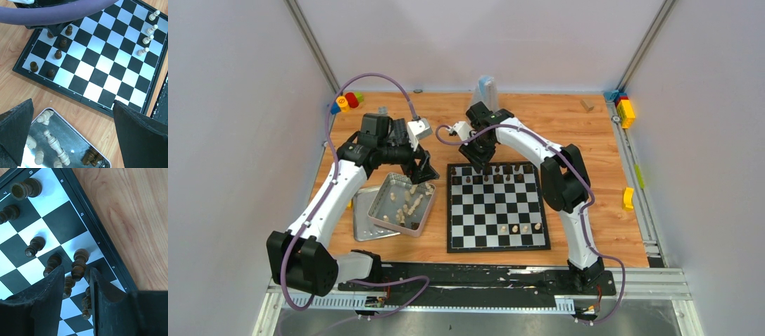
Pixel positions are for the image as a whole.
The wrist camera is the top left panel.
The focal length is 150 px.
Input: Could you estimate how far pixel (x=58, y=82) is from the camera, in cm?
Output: 32.6 cm
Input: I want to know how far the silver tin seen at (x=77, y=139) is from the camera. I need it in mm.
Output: 327 mm
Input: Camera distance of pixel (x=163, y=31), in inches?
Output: 16.4 in
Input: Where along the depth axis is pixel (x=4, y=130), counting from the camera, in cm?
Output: 8.3 cm
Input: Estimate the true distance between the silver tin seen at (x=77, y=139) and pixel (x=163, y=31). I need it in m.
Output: 0.357 m
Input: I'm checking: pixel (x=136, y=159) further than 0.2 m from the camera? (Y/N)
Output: N
